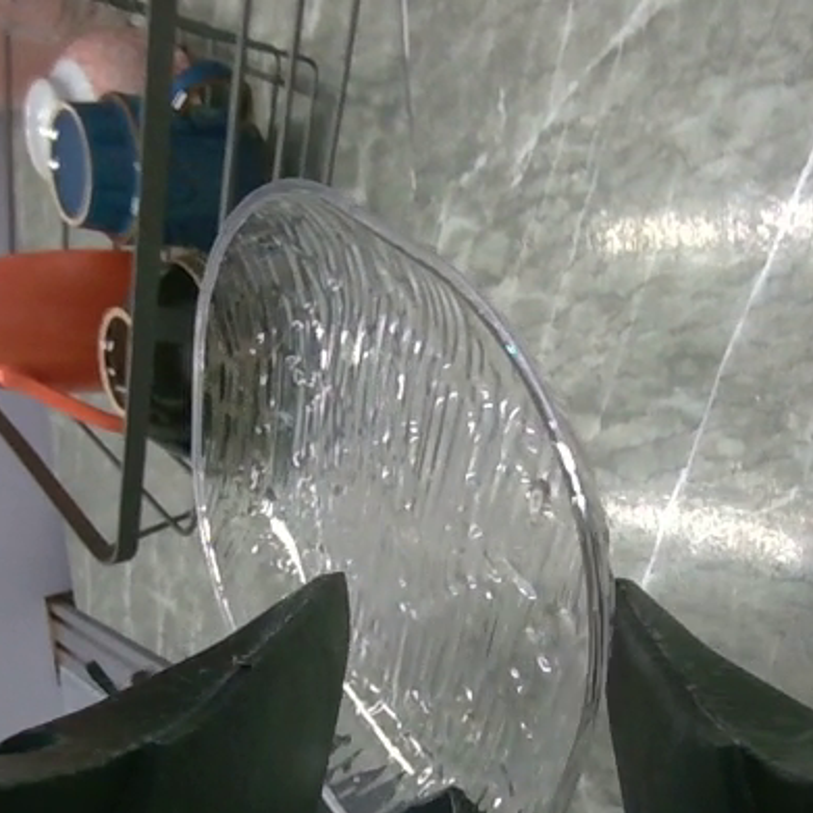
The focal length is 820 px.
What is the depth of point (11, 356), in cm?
41.3
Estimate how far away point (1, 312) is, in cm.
40.8
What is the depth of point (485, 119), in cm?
32.1
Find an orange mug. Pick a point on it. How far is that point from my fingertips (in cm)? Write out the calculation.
Where the fingertips would meet: pixel (470, 596), depth: about 14.9 cm
Orange mug: pixel (19, 317), depth: about 41.4 cm
Forward = object depth - fingertip depth = 41.4 - 14.9 = 26.5 cm
Right of the fingertips: about -24.0 cm
Down from the fingertips: about -10.9 cm
Distance = sqrt(forward^2 + right^2 + down^2) = sqrt(26.5^2 + (-24.0)^2 + (-10.9)^2) = 37.4 cm
